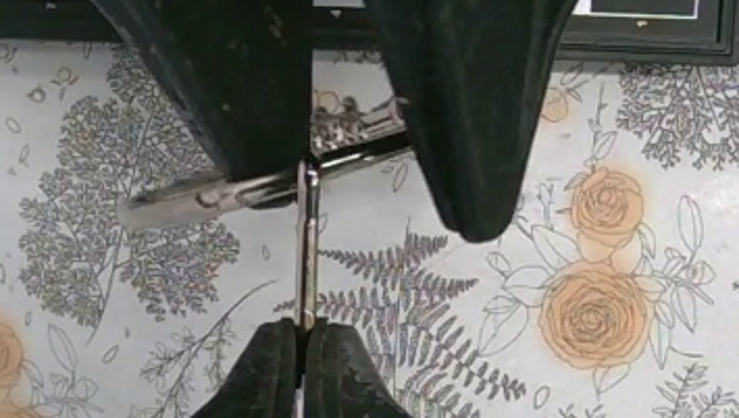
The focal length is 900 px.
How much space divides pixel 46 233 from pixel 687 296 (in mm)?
248

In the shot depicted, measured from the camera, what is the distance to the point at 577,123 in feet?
1.102

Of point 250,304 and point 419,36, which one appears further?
point 250,304

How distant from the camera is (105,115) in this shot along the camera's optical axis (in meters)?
0.351

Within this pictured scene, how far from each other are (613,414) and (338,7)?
18.1 centimetres

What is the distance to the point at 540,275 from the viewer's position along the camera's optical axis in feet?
1.106

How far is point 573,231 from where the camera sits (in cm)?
33.6

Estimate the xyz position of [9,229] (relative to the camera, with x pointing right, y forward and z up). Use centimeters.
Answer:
(-14.6, 35.4, -0.8)

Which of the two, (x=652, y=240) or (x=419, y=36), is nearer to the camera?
(x=419, y=36)

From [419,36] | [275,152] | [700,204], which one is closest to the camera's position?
[419,36]

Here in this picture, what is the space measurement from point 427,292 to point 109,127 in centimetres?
14.1

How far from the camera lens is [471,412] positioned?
13.36 inches

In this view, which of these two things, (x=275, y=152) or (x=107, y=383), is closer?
(x=275, y=152)

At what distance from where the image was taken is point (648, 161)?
33.4 centimetres

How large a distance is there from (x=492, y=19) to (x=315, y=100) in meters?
0.249

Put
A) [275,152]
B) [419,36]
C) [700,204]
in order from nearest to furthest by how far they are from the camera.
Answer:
[419,36], [275,152], [700,204]

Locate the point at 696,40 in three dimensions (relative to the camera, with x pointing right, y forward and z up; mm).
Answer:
(111, 313, 58)

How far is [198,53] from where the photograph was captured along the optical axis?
0.416 ft

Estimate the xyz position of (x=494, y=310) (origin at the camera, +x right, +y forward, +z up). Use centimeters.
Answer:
(4.6, 33.9, -3.8)

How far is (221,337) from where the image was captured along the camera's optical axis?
347mm

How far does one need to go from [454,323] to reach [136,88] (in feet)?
0.505

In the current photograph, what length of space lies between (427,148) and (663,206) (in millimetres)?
241

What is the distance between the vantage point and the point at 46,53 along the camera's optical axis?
0.352 metres
